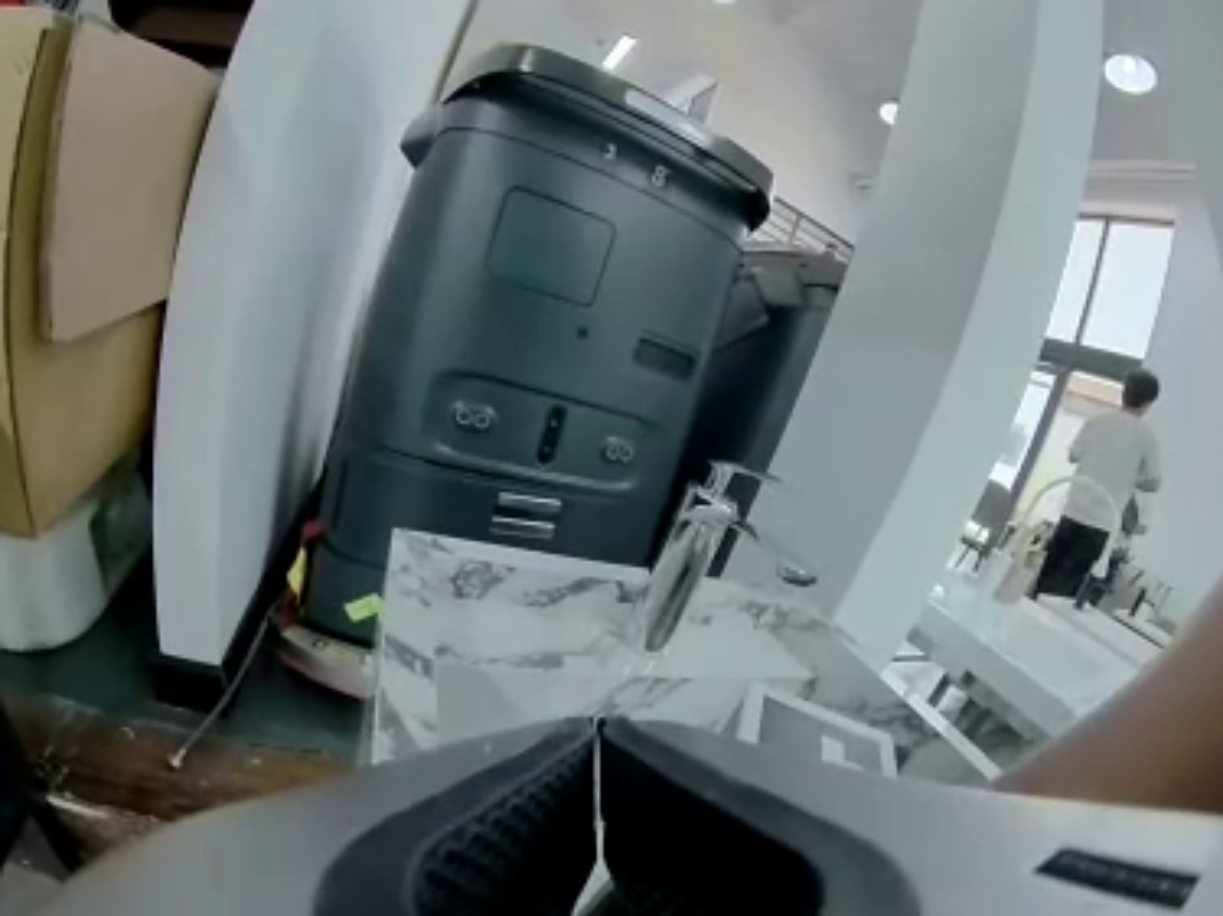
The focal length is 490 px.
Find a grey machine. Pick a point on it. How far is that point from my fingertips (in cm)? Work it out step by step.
Where the fingertips would meet: at (626, 705), depth ~ 11.0 cm
Grey machine: at (562, 360), depth ~ 68.0 cm
Forward = object depth - fingertip depth = 68.0 - 11.0 = 57.0 cm
Right of the fingertips ~ -5.0 cm
Down from the fingertips ~ -22.1 cm
Total distance = sqrt(forward**2 + right**2 + down**2) = sqrt(57.0**2 + (-5.0)**2 + (-22.1)**2) = 61.3 cm
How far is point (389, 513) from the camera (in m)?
0.685
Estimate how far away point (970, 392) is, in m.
0.528
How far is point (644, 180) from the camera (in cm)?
62.5
